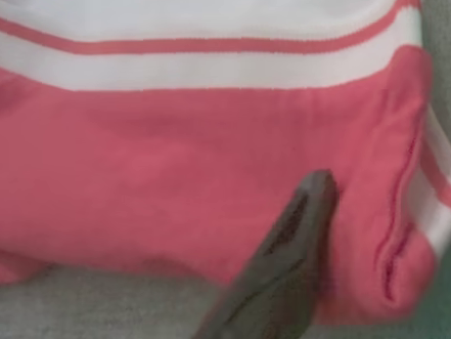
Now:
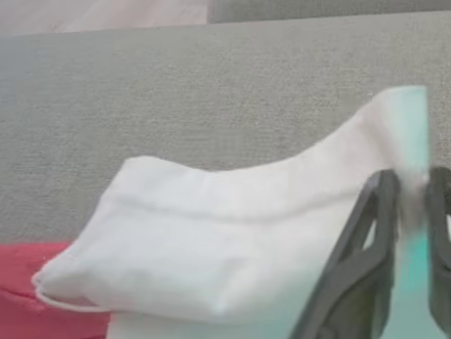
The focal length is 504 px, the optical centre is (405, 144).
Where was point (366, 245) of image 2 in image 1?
on the gripper
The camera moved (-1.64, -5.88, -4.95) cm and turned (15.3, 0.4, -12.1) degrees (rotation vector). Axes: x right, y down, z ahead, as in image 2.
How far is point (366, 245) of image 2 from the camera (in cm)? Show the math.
In image 1: it moves with the camera, so can't triangulate
Depth ≈ 8.7 cm
